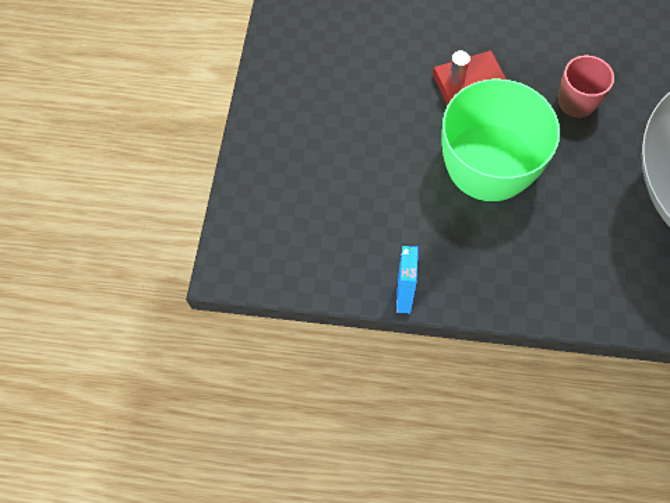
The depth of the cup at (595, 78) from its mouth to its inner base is 37 mm.
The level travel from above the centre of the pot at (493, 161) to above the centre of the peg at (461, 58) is 94 mm.
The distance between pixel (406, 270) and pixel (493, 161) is 187 mm.
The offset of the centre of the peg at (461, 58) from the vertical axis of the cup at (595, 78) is 123 mm.
